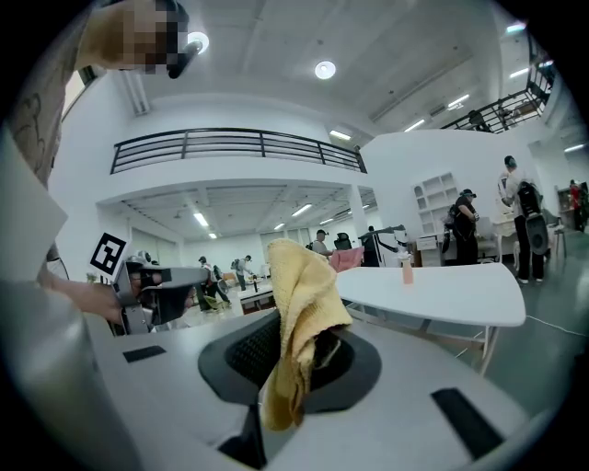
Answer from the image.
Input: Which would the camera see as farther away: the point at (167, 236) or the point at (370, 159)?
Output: Looks like the point at (167, 236).
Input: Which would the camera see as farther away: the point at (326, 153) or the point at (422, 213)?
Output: Looks like the point at (326, 153).
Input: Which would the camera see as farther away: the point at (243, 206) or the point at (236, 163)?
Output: Looks like the point at (243, 206).
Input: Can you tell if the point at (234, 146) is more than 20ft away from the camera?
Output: No
